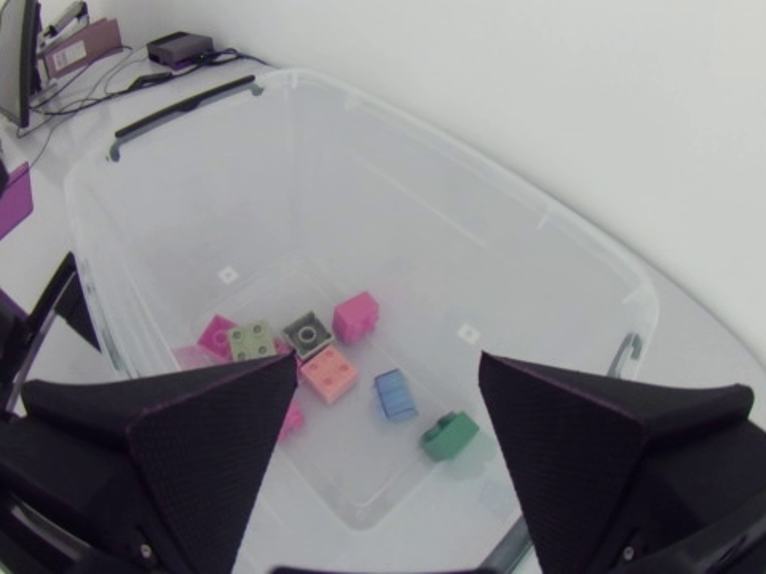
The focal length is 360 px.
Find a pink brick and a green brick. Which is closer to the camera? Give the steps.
Pink brick: pixel (355, 313), depth: about 27.8 cm
Green brick: pixel (447, 437), depth: about 22.2 cm
Comparison: 22.2 < 27.8
Closer: green brick
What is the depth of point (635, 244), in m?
0.424
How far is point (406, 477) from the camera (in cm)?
23.3
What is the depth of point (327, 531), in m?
0.201
